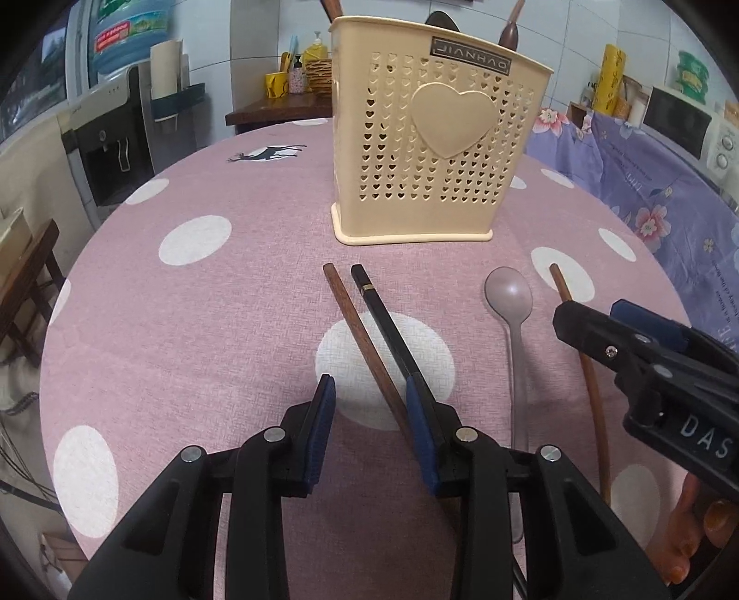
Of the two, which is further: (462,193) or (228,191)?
(228,191)

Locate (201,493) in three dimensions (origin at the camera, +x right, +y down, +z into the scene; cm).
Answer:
(-4.1, 4.4, 4.9)

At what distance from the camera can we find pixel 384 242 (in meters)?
0.202

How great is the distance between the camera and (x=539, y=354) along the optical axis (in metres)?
0.149

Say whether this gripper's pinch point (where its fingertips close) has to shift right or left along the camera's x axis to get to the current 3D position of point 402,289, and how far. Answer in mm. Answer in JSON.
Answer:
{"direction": "right", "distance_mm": 20}

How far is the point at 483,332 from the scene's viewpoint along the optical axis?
0.158 metres

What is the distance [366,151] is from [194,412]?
16.9 centimetres

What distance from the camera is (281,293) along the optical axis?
6.53 inches

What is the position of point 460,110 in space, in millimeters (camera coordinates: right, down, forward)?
(52, -116, 129)

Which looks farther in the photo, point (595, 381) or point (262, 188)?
point (262, 188)

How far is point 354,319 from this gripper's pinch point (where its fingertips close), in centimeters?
3.7

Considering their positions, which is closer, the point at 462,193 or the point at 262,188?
the point at 462,193

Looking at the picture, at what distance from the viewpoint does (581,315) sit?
0.093 meters

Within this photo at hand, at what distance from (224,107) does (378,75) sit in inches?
33.94

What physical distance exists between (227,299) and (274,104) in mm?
819

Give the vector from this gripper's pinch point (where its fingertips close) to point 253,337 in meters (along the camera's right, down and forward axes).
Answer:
(-0.063, -0.020, 0.014)

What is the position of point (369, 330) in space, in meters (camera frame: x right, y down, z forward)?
(0.000, 0.011, 0.153)

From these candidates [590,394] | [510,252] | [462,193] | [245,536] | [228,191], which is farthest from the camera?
[228,191]

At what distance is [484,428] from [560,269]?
0.563 ft

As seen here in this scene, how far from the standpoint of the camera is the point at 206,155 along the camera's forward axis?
13.37 inches

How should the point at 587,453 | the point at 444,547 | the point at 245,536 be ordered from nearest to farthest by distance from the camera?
the point at 245,536
the point at 444,547
the point at 587,453

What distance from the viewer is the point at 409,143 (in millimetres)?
147

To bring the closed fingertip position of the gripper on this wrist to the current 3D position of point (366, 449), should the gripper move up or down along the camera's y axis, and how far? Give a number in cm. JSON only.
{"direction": "down", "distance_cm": 2.6}

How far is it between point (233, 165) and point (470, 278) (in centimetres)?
31.7

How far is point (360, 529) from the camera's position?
89mm

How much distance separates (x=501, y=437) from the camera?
4.59 inches

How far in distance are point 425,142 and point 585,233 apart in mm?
263
